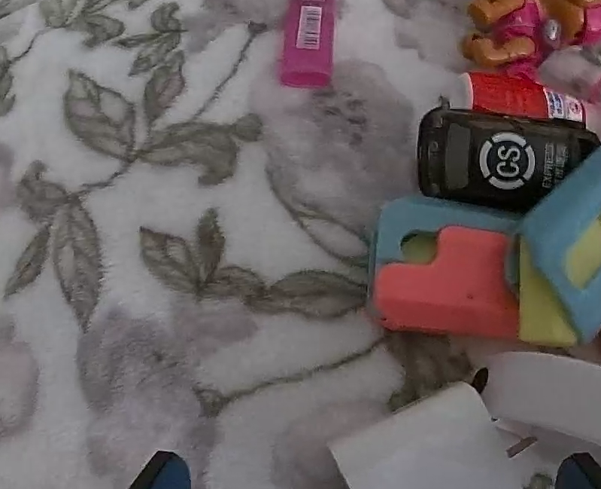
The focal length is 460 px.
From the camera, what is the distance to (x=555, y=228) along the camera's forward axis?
0.371 feet

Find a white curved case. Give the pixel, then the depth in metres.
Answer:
(587,410), 0.089 metres

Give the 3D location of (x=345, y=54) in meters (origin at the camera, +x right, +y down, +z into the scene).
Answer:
(0.016, -0.080, 0.182)

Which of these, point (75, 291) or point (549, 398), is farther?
point (75, 291)

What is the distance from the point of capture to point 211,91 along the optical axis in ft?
0.568

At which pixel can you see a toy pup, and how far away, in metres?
(538, 18), 0.166 metres

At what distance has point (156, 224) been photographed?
153 mm

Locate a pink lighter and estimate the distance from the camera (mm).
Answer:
(310, 22), 175 mm

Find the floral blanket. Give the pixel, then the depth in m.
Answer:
[71, 263], 0.148 m

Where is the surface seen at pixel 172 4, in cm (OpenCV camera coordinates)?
(-6.3, -11.5, 19.2)

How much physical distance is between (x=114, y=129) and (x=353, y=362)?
12.4 centimetres

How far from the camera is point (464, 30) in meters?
0.191

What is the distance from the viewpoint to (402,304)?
126 millimetres

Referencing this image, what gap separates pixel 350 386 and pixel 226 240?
6.1 cm

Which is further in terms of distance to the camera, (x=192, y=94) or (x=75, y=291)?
(x=192, y=94)

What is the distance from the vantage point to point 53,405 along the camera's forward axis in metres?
0.131

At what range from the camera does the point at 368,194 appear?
0.520 feet

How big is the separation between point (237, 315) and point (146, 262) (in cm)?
3.6

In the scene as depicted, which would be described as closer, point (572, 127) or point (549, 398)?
point (549, 398)

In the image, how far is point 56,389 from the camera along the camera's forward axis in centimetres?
13.3

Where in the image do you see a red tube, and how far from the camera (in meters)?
(523, 101), 0.153 meters
